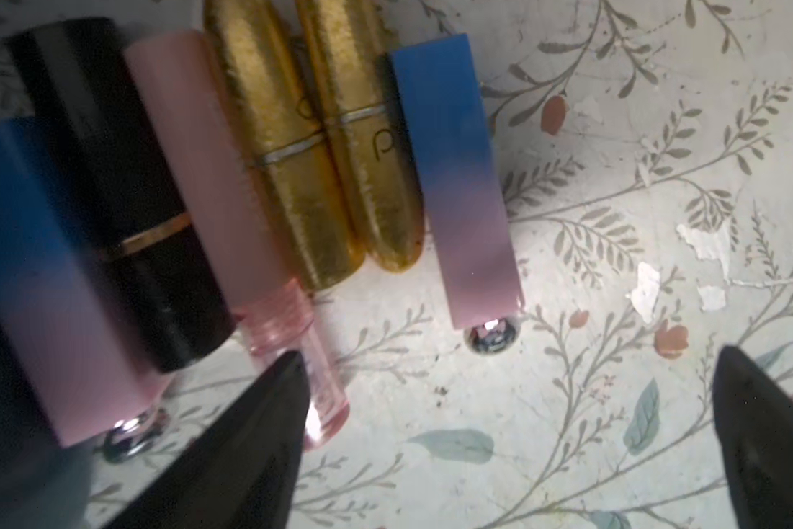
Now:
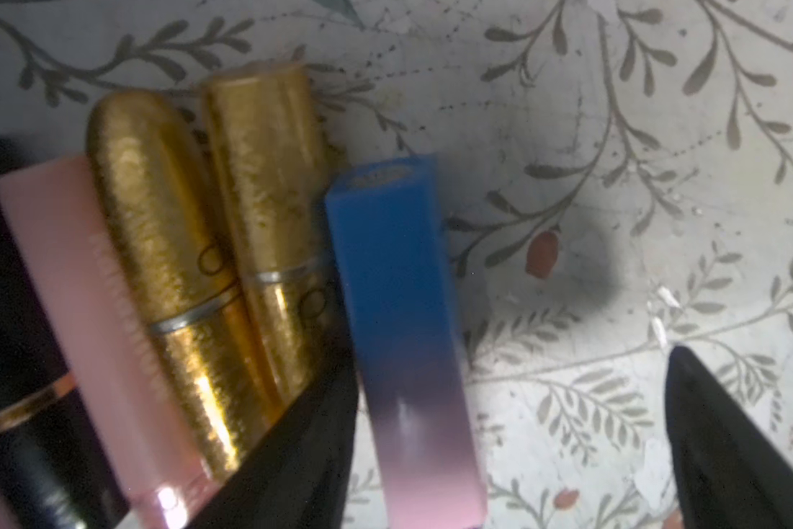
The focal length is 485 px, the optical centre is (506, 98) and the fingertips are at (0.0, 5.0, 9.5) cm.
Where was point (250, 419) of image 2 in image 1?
[333, 245]
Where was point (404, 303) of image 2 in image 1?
[458, 139]
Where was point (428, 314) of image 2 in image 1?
[477, 150]
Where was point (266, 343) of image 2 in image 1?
[348, 174]
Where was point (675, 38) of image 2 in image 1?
out of view
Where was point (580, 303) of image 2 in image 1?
[584, 154]
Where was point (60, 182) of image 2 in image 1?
[179, 49]
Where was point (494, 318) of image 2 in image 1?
[517, 168]
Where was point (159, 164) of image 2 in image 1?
[262, 32]
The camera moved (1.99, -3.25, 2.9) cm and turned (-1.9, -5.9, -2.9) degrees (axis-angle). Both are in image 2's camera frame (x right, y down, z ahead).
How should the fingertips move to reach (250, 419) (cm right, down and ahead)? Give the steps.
In image 1: (333, 245)
Lens distortion: small
Without the rotation = (333, 245) rotated by (1.9, 5.9, 2.9) degrees = (382, 216)
Shift in y = 216 - 419 = -203 px
Pixels from centre = 216 - 98 = 118 px
Depth = (focal length × move down - pixels from centre × move ahead) / shift = (485 × (-3.25) - 118 × 2.9) / (-203) = (-1576.25 - 342.2) / (-203) = -1918.45 / (-203) = 9.5 cm
Right of the camera ≈ -5.0 cm
Down from the camera ≈ 5.9 cm
Offset = (right, down, depth) - fingertips = (-5.0, 5.9, 9.5) - (0.0, 5.0, 9.5) = (-5.0, 0.9, 0.0) cm
Is that point where the fingertips would close? no
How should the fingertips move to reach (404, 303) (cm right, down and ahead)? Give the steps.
In image 1: (458, 139)
Lens distortion: small
Without the rotation = (458, 139) rotated by (1.9, 5.9, 2.9) degrees = (507, 121)
Shift in y = 121 - 303 = -182 px
Pixels from centre = 121 - 98 = 23 px
Depth = (focal length × move down - pixels from centre × move ahead) / shift = (485 × (-3.25) - 23 × 2.9) / (-182) = (-1576.25 - 66.7) / (-182) = -1642.95 / (-182) = 9.0 cm
Right of the camera ≈ -1.9 cm
Down from the camera ≈ 3.6 cm
Offset = (right, down, depth) - fingertips = (-1.9, 3.6, 9.0) - (0.0, 5.0, 9.5) = (-1.9, -1.4, -0.5) cm
Is that point where the fingertips would close? maybe
